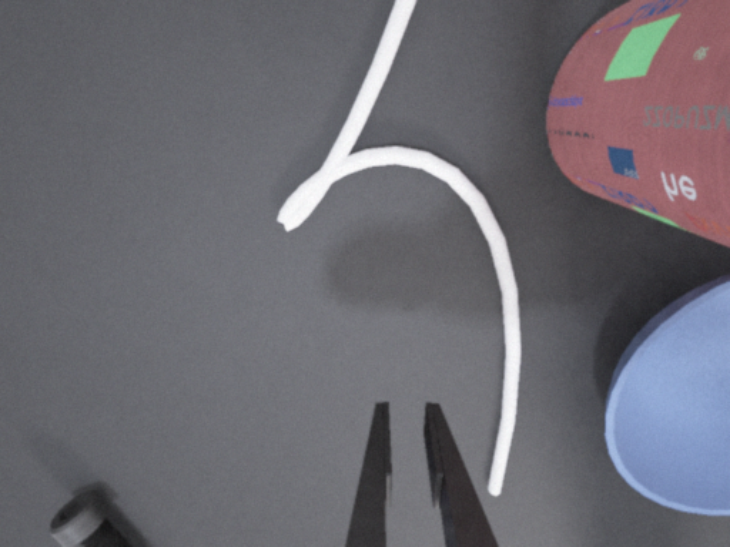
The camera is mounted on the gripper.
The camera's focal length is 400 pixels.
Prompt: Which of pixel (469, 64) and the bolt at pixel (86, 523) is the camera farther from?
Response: the bolt at pixel (86, 523)

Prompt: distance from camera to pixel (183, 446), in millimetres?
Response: 213 mm

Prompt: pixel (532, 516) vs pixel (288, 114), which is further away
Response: pixel (532, 516)

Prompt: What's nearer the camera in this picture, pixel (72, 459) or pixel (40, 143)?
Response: pixel (40, 143)

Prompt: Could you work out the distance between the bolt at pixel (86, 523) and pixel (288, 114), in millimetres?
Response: 231 mm

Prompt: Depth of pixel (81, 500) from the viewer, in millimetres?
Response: 222 mm

